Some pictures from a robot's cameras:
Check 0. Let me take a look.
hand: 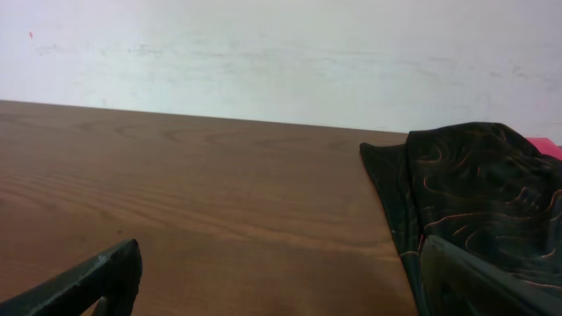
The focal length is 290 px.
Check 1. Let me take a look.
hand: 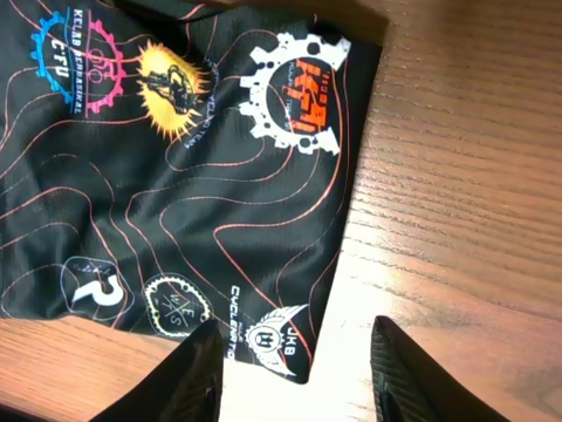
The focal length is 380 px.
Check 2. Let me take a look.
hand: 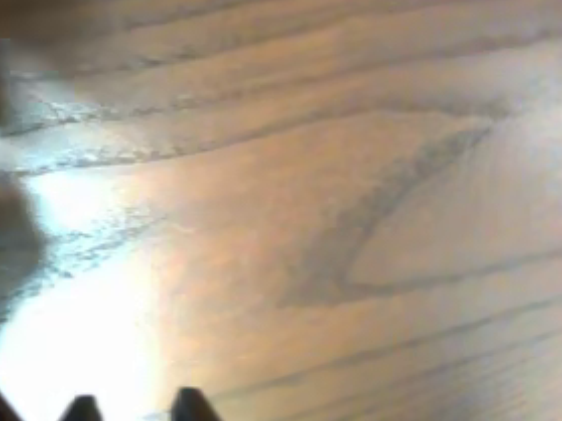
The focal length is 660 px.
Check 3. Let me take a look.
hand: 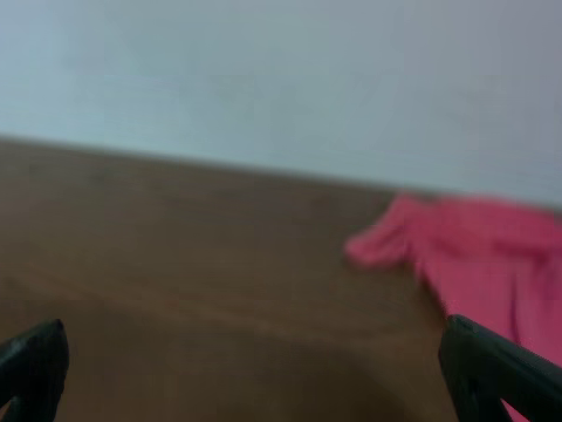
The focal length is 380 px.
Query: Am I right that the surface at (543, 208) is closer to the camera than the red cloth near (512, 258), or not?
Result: no
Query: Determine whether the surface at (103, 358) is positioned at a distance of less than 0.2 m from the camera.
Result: no
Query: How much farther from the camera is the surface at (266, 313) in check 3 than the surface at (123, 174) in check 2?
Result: 0.219 m
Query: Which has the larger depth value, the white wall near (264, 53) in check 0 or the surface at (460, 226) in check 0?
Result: the white wall near (264, 53) in check 0
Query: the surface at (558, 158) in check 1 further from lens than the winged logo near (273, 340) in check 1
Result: no
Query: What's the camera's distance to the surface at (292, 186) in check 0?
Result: about 0.420 m
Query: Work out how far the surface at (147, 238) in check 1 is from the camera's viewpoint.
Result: about 0.201 m
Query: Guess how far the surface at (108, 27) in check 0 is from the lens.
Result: about 0.593 m
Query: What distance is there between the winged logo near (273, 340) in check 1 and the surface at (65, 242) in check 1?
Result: about 0.126 m
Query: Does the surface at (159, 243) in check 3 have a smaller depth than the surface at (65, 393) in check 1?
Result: no
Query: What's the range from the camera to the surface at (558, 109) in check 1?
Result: about 0.143 m
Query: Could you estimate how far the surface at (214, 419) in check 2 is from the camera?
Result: about 0.083 m
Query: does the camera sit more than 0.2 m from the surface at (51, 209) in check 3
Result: yes
